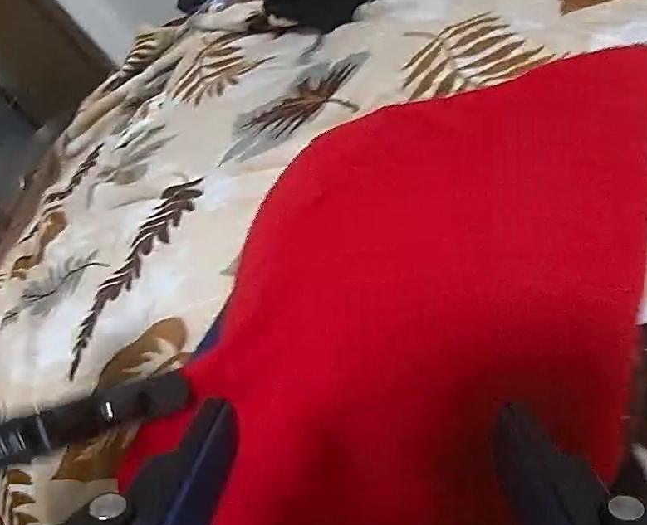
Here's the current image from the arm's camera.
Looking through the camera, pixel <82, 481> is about 0.282 m away.
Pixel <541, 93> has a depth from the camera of 0.221 m.
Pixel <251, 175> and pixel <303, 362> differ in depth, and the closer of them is pixel <303, 362>.
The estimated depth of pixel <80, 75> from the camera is 1.210 m.
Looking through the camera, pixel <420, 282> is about 0.180 m away.
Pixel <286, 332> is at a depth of 0.201 m.
